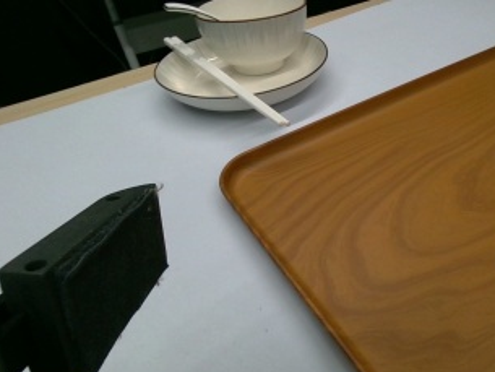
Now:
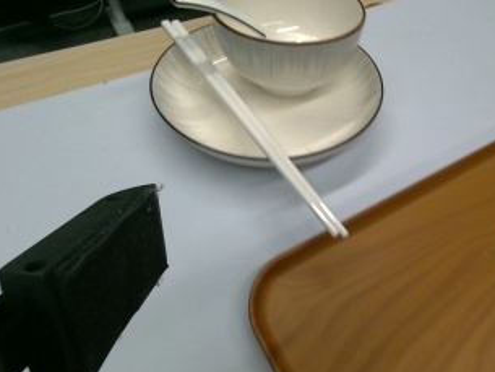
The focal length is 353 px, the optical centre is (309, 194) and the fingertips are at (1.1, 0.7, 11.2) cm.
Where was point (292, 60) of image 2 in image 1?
[251, 34]
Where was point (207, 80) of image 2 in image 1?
[195, 63]
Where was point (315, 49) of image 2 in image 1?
[266, 23]
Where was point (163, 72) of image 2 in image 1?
[164, 67]
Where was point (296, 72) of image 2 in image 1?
[256, 43]
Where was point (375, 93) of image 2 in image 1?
[321, 55]
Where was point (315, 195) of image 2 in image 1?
[274, 112]
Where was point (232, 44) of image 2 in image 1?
[209, 34]
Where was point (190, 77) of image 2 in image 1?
[187, 72]
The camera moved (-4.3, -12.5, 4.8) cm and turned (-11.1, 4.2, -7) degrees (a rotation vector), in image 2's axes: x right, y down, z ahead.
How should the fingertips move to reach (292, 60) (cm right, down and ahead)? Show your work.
Match in image 1: (251, 34)
Lens distortion: small
Corrected for the turn = (251, 34) rotated by (11.1, -4.2, 7) degrees = (243, -69)
Disparity in y = -69 − 60 = -129 px
Pixels from centre = -69 − 194 = -263 px
Depth = (focal length × move down − pixels from centre × move ahead) ÷ disparity = (353 × (-12.5) − (-263) × 4.8) ÷ (-129) = (-4412.5 − (-1262.4)) ÷ (-129) = -3150.1 ÷ (-129) = 24.4 cm
Right of the camera = (x − centre x) × depth ÷ focal length = (292 − 309) × 24.4 ÷ 353 = -1.2 cm
Down from the camera = (y − centre y) × depth ÷ focal length = (60 − 194) × 24.4 ÷ 353 = -9.3 cm
Offset = (right, down, depth) − fingertips = (-1.2, -9.3, 24.4) − (1.1, 0.7, 11.2) = (-2.3, -10.0, 13.2) cm
Would the fingertips close on that exact spot? no
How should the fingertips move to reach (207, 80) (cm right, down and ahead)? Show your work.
Match in image 1: (195, 63)
Lens distortion: small
Corrected for the turn = (195, 63) rotated by (11.1, -4.2, 7) degrees = (176, -44)
Disparity in y = -44 − 80 = -124 px
Pixels from centre = -44 − 194 = -238 px
Depth = (focal length × move down − pixels from centre × move ahead) ÷ disparity = (353 × (-12.5) − (-238) × 4.8) ÷ (-124) = (-4412.5 − (-1142.4)) ÷ (-124) = -3270.1 ÷ (-124) = 26.4 cm
Right of the camera = (x − centre x) × depth ÷ focal length = (207 − 309) × 26.4 ÷ 353 = -7.6 cm
Down from the camera = (y − centre y) × depth ÷ focal length = (80 − 194) × 26.4 ÷ 353 = -8.5 cm
Offset = (right, down, depth) − fingertips = (-7.6, -8.5, 26.4) − (1.1, 0.7, 11.2) = (-8.7, -9.2, 15.2) cm
Would the fingertips close on that exact spot? no
